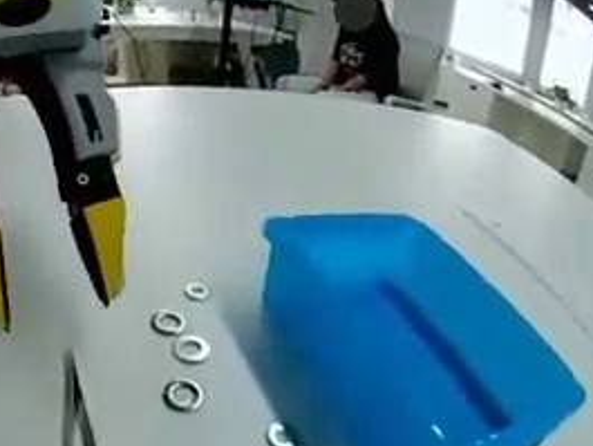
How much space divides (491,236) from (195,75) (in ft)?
8.67

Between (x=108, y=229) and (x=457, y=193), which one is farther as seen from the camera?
(x=457, y=193)

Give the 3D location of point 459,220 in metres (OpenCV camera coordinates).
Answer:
(0.179, -0.012, 0.498)

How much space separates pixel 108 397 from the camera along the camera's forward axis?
0.19 meters

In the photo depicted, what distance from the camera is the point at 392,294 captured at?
0.32 m

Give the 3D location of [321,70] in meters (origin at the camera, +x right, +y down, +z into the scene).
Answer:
(0.193, -0.914, 2.766)

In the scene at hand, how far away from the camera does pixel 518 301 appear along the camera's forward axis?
38.2 centimetres

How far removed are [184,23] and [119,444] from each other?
2.31 meters

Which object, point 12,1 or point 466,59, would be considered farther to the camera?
point 466,59

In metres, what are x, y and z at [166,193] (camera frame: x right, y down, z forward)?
(-0.108, -0.026, 0.392)

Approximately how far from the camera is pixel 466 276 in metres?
0.28

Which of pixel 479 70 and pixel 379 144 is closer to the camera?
pixel 379 144

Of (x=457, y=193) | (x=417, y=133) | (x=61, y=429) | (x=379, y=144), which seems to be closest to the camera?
(x=61, y=429)

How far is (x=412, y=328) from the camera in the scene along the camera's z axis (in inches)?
11.72

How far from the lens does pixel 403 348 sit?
0.910 ft

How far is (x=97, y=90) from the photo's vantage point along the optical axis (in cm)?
20.8

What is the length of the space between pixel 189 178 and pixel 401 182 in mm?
253

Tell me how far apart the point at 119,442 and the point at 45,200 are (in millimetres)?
247

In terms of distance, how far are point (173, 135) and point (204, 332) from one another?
34.2cm

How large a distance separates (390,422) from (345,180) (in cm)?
35.0

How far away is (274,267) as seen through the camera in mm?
263

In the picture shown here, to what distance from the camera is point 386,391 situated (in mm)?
181

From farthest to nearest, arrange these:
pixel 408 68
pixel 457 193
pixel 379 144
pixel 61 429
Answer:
pixel 408 68, pixel 379 144, pixel 457 193, pixel 61 429
